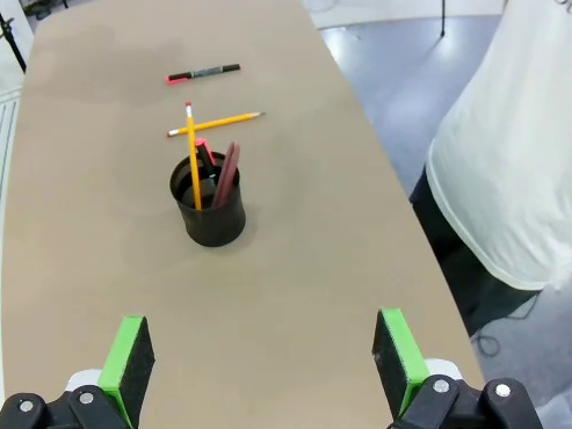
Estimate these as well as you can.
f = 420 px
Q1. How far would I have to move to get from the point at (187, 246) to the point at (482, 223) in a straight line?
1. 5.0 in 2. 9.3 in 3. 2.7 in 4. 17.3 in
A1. 4

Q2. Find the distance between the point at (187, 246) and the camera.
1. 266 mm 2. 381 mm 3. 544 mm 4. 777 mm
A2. 3

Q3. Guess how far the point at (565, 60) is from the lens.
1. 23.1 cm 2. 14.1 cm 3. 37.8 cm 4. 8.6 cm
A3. 3

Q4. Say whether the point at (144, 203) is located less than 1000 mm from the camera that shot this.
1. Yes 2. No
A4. 1

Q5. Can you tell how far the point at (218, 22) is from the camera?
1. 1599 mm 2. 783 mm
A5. 2

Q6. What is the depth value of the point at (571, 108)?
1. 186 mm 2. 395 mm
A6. 2

